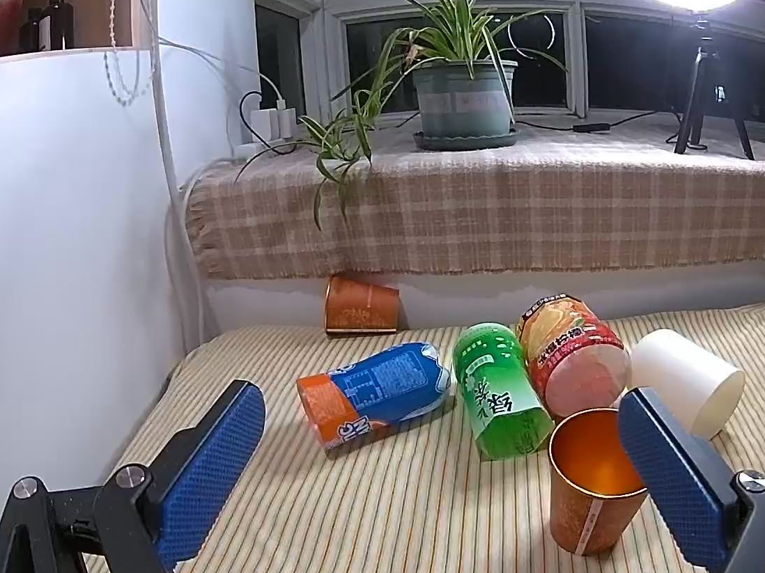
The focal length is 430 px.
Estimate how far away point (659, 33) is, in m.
1.017
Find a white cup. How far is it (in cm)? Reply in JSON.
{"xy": [697, 383], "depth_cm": 27.7}
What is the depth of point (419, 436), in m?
0.346
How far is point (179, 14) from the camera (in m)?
0.440
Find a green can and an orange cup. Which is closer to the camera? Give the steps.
Green can: pixel (511, 421), depth ≈ 29.4 cm
Orange cup: pixel (580, 456), depth ≈ 24.5 cm
Compare the depths: 24.5 < 29.4
Closer: orange cup
